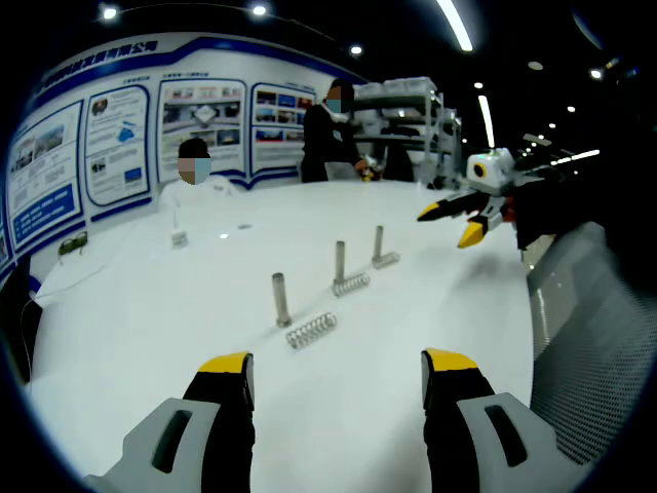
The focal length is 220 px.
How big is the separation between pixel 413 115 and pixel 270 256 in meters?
3.829

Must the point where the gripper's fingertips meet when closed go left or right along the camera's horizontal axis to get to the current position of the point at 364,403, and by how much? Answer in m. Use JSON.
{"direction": "right", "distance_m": 0.020}

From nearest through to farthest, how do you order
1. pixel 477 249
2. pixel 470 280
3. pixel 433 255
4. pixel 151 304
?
pixel 151 304
pixel 470 280
pixel 433 255
pixel 477 249

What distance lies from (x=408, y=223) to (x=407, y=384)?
480 mm

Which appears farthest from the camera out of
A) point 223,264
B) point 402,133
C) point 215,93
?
point 402,133

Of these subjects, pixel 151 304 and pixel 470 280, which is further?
pixel 470 280

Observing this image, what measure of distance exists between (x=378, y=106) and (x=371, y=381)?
3246 millimetres

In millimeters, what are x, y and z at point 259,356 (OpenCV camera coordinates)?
(-67, 94, 172)

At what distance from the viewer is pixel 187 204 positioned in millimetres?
824

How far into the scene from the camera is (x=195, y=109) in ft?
4.618

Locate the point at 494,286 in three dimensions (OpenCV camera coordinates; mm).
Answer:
(255, 54, 275)

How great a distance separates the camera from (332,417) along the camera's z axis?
4.84 inches

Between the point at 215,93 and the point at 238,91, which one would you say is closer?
the point at 215,93

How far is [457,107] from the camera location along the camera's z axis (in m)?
3.571

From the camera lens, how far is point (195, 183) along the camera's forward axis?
108.9cm

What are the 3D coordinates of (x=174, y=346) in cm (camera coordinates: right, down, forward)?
(-16.2, 9.6, 16.2)

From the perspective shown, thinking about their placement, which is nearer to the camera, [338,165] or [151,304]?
[151,304]

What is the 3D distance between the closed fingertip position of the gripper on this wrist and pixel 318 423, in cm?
6.3

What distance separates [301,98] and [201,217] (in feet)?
7.978

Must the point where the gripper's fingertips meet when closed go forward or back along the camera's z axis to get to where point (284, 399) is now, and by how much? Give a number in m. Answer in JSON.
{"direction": "forward", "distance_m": 0.020}

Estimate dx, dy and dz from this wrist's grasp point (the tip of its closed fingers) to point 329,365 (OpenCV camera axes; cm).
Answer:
(-0.7, 3.8, 5.4)

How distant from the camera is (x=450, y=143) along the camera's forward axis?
273.1 centimetres

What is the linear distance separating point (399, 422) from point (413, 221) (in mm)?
542

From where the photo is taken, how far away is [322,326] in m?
0.214

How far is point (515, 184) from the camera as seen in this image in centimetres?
24.6

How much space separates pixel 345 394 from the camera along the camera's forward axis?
0.465ft

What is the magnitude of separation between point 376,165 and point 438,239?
1310 mm
